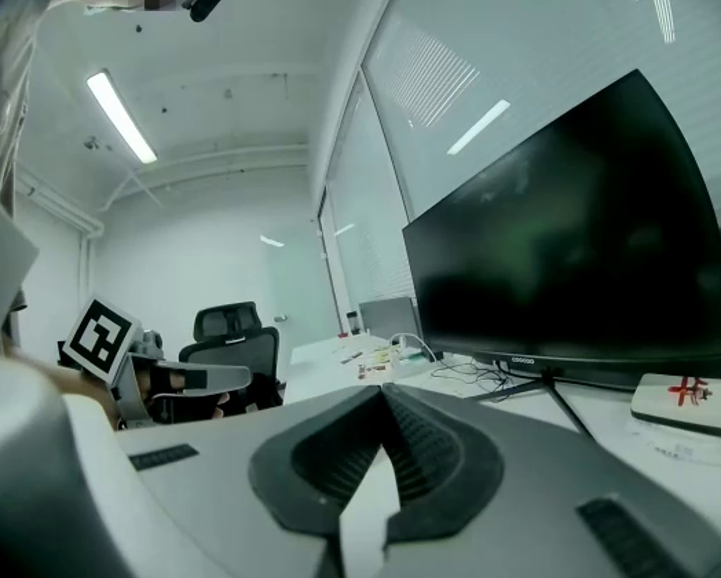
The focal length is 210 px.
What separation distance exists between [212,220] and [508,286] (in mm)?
3569

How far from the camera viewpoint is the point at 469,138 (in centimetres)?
45.8

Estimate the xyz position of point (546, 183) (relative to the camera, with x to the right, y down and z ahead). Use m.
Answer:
(0.264, -0.152, 0.211)

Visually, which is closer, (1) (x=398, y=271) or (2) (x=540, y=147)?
(2) (x=540, y=147)

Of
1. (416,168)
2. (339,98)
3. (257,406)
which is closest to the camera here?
(416,168)

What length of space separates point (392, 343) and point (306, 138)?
325.8cm

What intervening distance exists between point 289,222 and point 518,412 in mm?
3166

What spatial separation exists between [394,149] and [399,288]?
65.8 cm

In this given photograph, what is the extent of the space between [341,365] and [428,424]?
94.5 cm

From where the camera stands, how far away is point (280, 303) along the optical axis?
9.169 ft

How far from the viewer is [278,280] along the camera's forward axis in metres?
2.82

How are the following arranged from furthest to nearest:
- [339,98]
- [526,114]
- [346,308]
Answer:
[346,308]
[339,98]
[526,114]

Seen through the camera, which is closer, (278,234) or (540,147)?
(540,147)

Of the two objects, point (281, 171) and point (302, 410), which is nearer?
point (302, 410)

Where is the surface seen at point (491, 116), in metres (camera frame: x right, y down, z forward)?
(0.323, -0.440, 0.372)

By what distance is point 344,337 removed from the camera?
1.73 m

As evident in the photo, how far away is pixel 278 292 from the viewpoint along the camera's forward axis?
9.200ft

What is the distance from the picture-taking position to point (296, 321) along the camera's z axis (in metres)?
2.81

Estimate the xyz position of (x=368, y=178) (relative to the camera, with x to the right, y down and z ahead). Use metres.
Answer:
(0.036, -0.649, 1.132)

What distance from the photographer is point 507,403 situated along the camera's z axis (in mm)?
334

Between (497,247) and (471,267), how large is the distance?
74mm

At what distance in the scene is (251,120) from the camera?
7.174 feet

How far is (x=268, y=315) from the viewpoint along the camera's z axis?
2.76 meters
